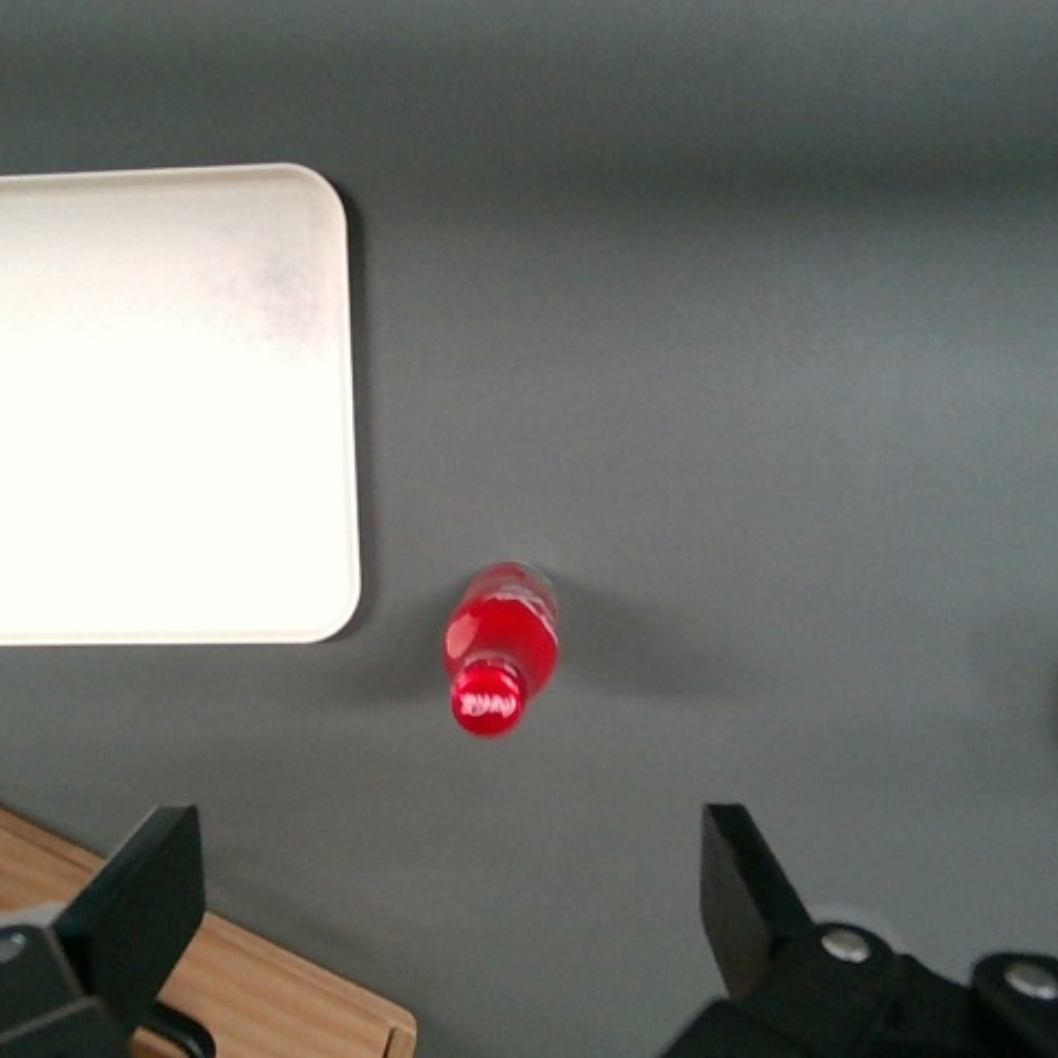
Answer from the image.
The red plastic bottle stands 0.184 m high.
